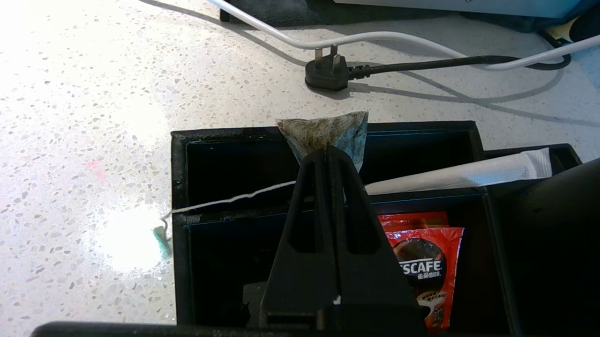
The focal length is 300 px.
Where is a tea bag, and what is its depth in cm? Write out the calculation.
Location: (327, 133)
Opposite edges: (286, 141), (365, 141)
Size in the image = 365 − 286 = 79 px
Physical size ≈ 3.7 cm
Depth = focal length × physical size ÷ size in the image = 300 × 3.7 ÷ 79 = 14.1 cm
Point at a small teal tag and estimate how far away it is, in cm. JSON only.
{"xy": [161, 236], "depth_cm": 20.6}
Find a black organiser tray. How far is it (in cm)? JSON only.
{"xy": [180, 187], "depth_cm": 13.9}
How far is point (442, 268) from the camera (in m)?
0.178
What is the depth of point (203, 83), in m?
0.264
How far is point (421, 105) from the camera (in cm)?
30.1
